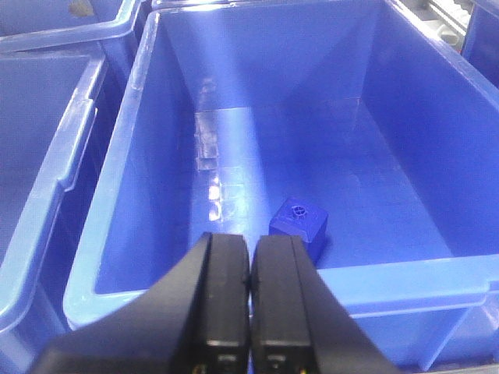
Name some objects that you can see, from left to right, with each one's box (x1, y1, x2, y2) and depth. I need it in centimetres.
- blue plastic bin: [0, 49, 121, 374], 49.5 cm
- blue plastic bin: [64, 0, 499, 369], 63.1 cm
- blue cube: [269, 198, 328, 263], 38.1 cm

